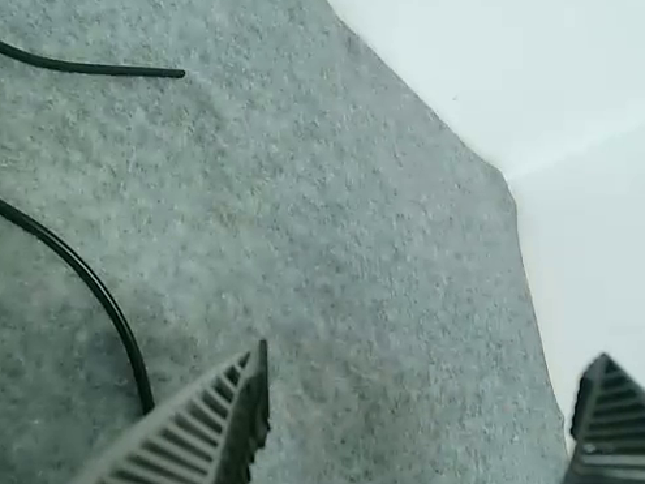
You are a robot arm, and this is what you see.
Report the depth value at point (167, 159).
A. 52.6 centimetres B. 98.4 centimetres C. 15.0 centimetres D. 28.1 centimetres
D
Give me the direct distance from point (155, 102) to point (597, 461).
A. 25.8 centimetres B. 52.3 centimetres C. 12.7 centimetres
A
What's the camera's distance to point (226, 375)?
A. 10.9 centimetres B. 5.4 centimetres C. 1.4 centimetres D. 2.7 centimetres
A
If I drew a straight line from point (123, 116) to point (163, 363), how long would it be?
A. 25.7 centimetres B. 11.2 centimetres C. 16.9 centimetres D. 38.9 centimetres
B
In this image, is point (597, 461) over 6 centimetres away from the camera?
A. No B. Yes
B
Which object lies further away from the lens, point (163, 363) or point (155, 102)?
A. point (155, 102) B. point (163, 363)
A
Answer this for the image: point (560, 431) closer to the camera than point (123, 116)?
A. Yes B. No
B
